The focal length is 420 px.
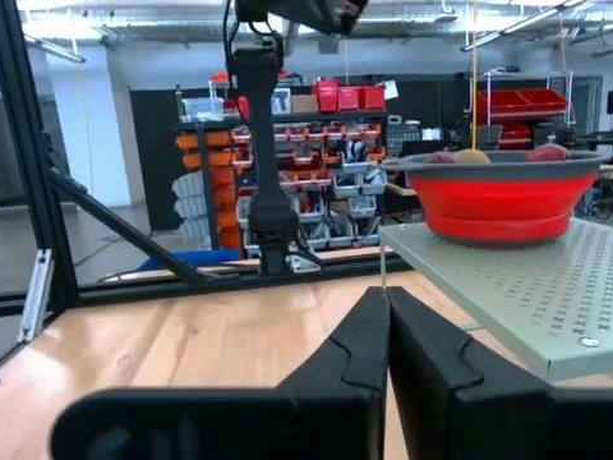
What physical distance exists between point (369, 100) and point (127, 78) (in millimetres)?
3920

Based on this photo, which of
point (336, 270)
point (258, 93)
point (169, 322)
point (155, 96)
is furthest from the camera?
point (155, 96)

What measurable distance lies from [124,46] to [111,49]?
15.0 cm

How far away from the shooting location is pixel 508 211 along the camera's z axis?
34.3cm

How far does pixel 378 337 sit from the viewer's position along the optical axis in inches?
2.86

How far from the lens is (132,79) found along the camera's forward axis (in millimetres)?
5216

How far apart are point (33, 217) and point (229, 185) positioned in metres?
2.234

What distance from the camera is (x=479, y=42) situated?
5152 mm

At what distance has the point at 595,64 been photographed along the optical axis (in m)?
5.073

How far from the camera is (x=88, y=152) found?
517.6 cm

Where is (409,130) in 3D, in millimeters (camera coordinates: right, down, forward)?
(1336, -1278, 5210)

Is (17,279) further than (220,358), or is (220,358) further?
(17,279)

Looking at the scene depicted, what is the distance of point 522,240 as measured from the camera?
0.356 meters

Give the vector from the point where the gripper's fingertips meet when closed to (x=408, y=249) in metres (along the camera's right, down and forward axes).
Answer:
(0.078, 0.000, 0.283)

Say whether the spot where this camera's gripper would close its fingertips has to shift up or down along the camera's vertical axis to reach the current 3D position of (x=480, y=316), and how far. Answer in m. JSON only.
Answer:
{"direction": "down", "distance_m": 0.036}

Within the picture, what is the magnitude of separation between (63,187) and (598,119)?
6.290 meters

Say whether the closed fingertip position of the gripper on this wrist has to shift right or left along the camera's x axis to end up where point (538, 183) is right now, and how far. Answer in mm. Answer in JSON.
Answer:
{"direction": "right", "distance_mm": 170}

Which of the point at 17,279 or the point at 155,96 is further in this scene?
the point at 155,96

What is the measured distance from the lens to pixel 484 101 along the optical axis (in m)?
5.125

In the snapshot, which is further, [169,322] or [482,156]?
[169,322]

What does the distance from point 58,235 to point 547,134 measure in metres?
5.638

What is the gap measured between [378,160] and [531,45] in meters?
4.212

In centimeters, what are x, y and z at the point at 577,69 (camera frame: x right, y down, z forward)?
(361.3, -213.8, 512.5)

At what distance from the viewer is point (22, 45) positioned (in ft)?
2.171

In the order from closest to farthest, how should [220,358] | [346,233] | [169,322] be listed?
[220,358]
[169,322]
[346,233]

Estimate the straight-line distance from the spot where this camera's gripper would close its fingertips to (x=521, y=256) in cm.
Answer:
29.2

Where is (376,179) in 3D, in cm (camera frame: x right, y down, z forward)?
(42.8, -30.6, 247.3)
